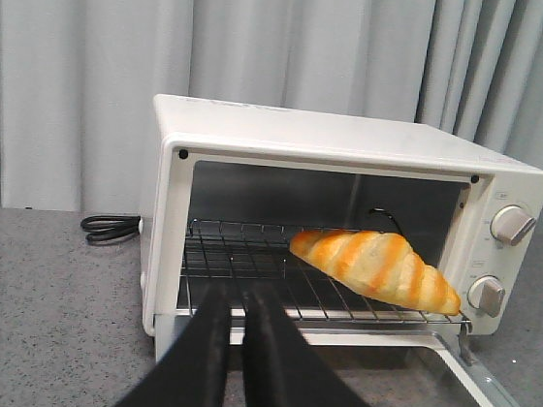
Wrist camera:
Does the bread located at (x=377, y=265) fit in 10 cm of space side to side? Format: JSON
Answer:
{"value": true}
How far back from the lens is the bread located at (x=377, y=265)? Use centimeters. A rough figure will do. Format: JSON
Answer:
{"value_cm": 42}
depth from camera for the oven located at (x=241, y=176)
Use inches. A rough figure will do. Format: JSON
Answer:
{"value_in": 23}
